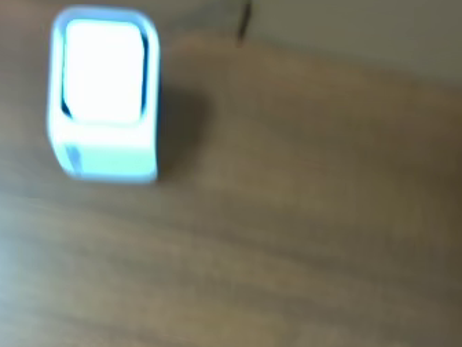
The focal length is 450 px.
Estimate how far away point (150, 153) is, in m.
0.387
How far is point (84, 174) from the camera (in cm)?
42.0
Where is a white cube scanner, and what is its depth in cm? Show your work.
Location: (105, 37)
Opposite edges: (48, 92), (157, 96)
Span in pixels = √((157 − 48)² + (96 − 92)²) = 109 px
Physical span ≈ 9.0 cm
Depth = focal length × physical span / span in pixels = 450 × 9.0 / 109 = 37.2 cm
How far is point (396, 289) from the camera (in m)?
0.408
